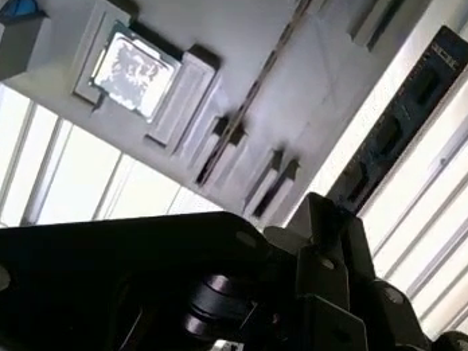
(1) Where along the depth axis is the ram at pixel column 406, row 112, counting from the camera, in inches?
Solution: Roughly 5.4 inches
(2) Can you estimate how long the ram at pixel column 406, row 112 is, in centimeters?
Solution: Roughly 5.4 centimeters
